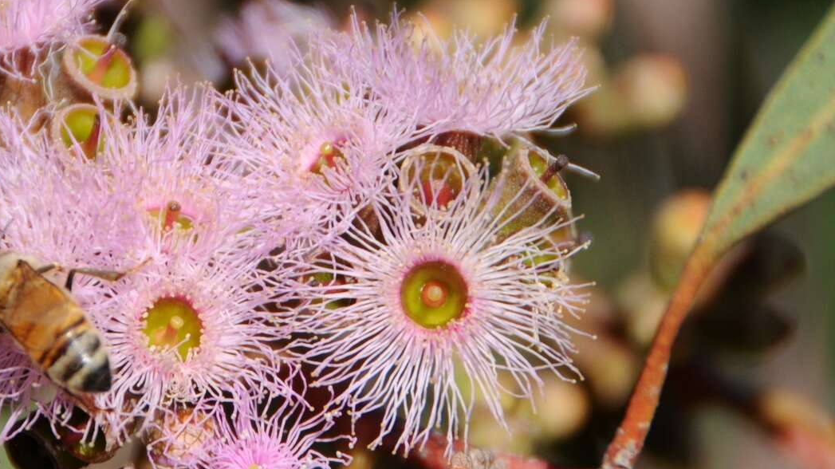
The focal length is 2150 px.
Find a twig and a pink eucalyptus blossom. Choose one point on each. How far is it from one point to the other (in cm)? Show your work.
Twig: at (656, 368), depth ~ 14.8 cm
Pink eucalyptus blossom: at (441, 308), depth ~ 15.4 cm
Difference across the image ~ 1.5 cm
Depth difference = 15.4 - 14.8 = 0.6 cm
Distance = sqrt(difference across the image**2 + depth difference**2) = sqrt(1.5**2 + 0.6**2) = 1.6 cm
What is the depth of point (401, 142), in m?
0.153
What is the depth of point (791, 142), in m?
0.161
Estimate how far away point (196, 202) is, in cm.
15.2
